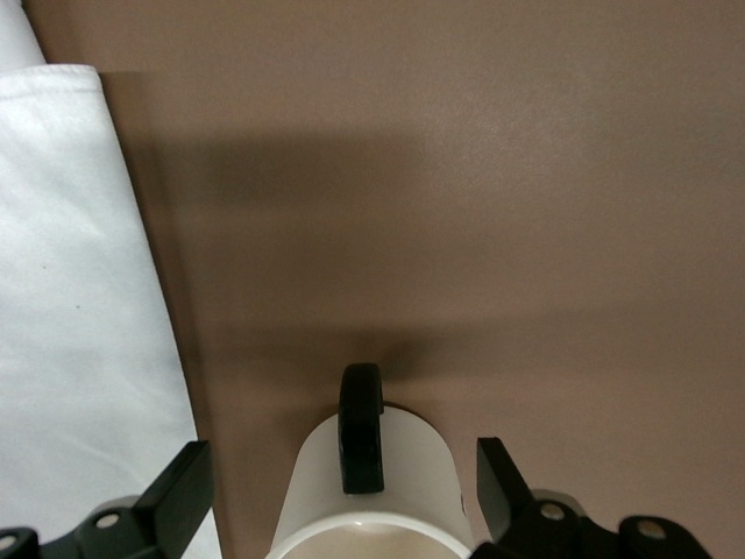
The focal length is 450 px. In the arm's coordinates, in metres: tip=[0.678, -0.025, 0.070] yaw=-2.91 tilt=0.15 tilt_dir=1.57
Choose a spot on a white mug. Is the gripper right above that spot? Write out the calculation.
White mug: at (414, 518)
Where the gripper would land: (346, 436)
Gap right in the image ≈ 0.026 m
Gap up in the image ≈ -0.027 m
Image right, in the arm's axes = (cos(yaw), sin(yaw)) = (cos(-2.91), sin(-2.91)) = (-0.973, -0.230)
Image up, in the arm's axes = (-sin(yaw), cos(yaw)) = (0.230, -0.973)
Move = gap right × image right + gap up × image up = 0.026 × (-0.973, -0.230) + (-0.027) × (0.230, -0.973) = (-0.032, 0.020) m
Goal = tip + move = (0.678, -0.025) + (-0.032, 0.020) = (0.646, -0.005) m
Length of the move = √((-0.032)² + 0.020²) = 0.038 m
Lined up (within 0.02 m)? 0.038 ≥ 0.02, so no
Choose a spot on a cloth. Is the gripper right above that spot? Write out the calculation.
Cloth: at (97, 418)
Where the gripper would land: (346, 436)
Gap right in the image ≈ -0.145 m
Gap up in the image ≈ -0.035 m, after correcting for the viewing angle (in raw pixels, the point is above the landing spot)
Image right, in the arm's axes = (cos(yaw), sin(yaw)) = (cos(-2.91), sin(-2.91)) = (-0.973, -0.230)
Image up, in the arm's axes = (-sin(yaw), cos(yaw)) = (0.230, -0.973)
Move = gap right × image right + gap up × image up = -0.145 × (-0.973, -0.230) + (-0.035) × (0.230, -0.973) = (0.133, 0.067) m
Goal = tip + move = (0.678, -0.025) + (0.133, 0.067) = (0.811, 0.042) m
Length of the move = √(0.133² + 0.067²) = 0.149 m
Lined up (within 0.02 m)? 0.149 ≥ 0.02, so no
